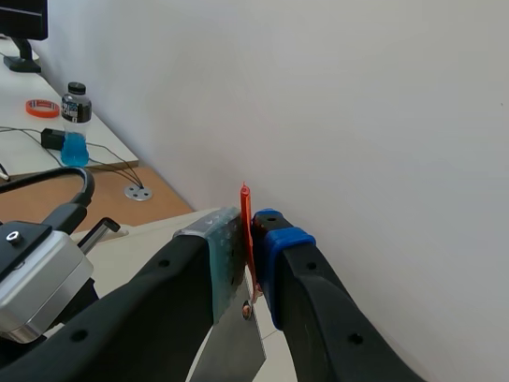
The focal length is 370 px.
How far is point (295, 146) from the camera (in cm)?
75.7
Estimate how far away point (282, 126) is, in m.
0.766
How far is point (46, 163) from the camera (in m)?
0.971
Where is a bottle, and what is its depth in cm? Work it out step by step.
Location: (76, 109)
Edge pixels: (64, 124), (88, 124)
Size in the image = 88 - 64 = 24 px
Actual size: about 6.0 cm
Distance from the camera = focal length * actual size / size in the image = 370 * 6.0 / 24 = 92.5 cm
